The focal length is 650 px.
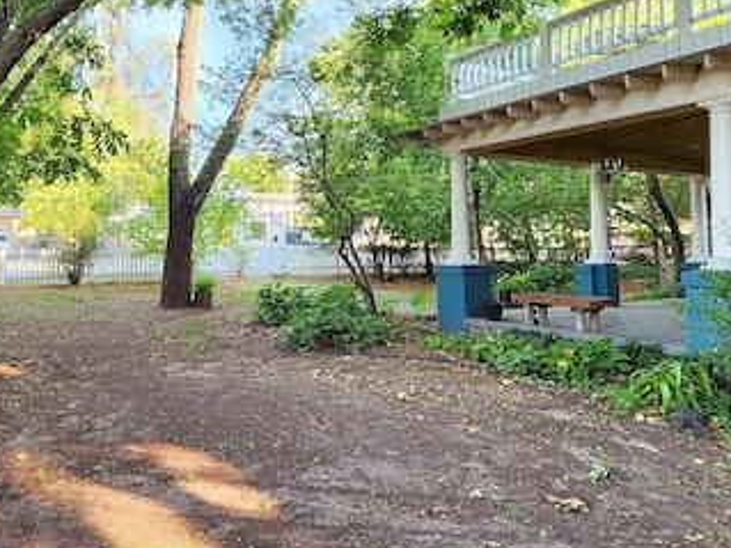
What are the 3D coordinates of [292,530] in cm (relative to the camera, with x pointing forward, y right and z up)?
(330, -38, -125)

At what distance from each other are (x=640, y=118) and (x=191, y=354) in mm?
5631

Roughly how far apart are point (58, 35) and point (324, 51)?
4271 mm

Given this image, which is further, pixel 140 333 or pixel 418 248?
pixel 418 248

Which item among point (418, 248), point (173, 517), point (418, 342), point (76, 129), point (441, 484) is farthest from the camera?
point (418, 248)

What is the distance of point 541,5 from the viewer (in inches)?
292

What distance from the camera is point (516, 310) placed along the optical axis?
35.0 ft

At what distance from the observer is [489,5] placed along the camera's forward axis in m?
6.61

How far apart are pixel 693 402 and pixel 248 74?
7409 millimetres

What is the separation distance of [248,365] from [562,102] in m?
4.55

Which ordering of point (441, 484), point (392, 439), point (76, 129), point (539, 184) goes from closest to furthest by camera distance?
point (441, 484) < point (392, 439) < point (76, 129) < point (539, 184)

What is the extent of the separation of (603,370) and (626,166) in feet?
17.2

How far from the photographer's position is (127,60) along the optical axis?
13.6 m

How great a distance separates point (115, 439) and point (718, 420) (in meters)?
4.48

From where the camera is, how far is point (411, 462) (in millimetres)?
4372

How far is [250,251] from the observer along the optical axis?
72.5 feet

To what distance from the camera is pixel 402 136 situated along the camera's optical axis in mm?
9722

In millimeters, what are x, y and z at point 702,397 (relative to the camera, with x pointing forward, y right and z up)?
(5798, 2599, -951)

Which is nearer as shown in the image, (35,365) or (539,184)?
(35,365)

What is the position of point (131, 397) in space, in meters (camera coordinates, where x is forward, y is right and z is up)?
(5.53, -2.04, -1.08)

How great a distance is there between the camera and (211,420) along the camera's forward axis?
4988 mm

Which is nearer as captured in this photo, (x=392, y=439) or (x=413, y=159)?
(x=392, y=439)

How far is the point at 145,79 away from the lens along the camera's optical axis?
14.6m
